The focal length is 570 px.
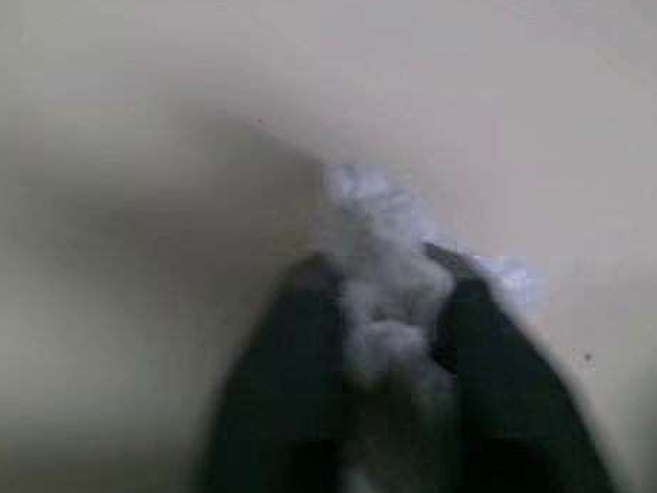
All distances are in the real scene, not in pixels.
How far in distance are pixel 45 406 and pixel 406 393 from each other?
55mm

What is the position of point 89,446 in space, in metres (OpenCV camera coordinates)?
(-0.034, 0.029, 0.081)

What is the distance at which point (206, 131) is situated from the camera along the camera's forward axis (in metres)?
0.12

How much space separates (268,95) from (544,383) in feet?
0.31

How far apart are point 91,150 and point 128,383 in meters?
0.05

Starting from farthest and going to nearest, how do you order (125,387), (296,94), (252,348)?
(296,94) > (125,387) > (252,348)

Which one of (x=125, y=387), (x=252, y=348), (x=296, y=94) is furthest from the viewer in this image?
(x=296, y=94)

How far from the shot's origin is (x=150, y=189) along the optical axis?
111 millimetres

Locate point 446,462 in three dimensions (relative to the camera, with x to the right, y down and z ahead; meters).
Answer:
(0.013, 0.024, 0.064)

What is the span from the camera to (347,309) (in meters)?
0.08

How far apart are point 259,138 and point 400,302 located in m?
0.06

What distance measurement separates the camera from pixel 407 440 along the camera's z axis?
6.8cm

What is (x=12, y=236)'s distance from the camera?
0.10 meters

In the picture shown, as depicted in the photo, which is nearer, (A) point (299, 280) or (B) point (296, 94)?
(A) point (299, 280)

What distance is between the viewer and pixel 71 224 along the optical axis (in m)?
0.10

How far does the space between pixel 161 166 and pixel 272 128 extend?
2.8 cm

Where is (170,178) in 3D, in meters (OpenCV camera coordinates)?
(-0.032, -0.014, 0.113)

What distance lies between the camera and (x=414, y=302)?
74mm

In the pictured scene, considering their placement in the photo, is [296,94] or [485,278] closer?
[485,278]

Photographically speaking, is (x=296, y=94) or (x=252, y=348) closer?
(x=252, y=348)

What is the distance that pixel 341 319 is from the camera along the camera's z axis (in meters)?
0.07

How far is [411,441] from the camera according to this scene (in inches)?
2.65
